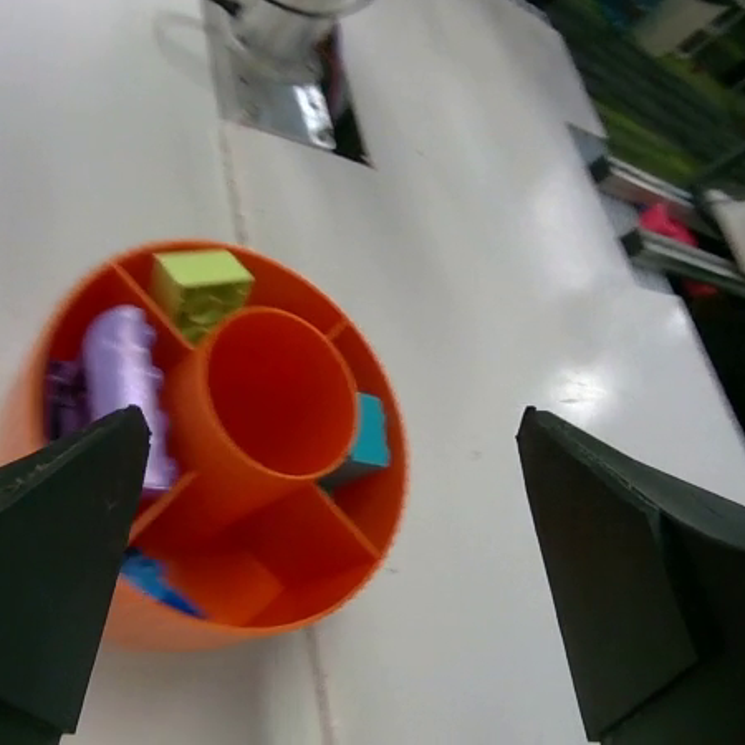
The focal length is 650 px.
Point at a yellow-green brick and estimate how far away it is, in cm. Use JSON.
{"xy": [197, 285], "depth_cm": 23.9}
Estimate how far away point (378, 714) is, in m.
0.31
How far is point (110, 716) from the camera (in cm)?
24.8
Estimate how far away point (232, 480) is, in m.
0.21
